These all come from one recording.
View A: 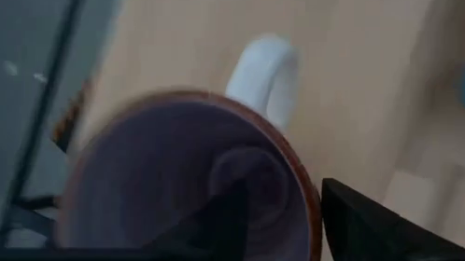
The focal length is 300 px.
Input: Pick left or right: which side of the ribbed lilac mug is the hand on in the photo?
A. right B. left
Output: A.
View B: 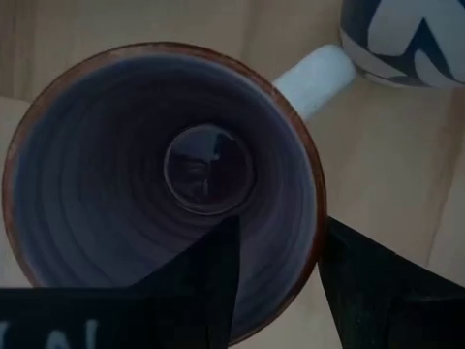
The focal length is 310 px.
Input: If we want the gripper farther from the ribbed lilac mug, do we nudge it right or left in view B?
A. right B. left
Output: A.
